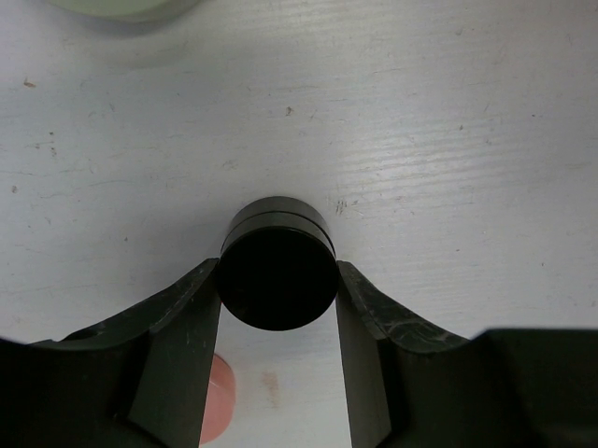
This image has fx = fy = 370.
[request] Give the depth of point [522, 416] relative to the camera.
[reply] 3 centimeters
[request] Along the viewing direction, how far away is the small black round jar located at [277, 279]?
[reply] 13 centimeters
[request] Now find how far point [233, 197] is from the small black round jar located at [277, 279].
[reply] 4 centimeters
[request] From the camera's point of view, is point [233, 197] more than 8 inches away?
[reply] No
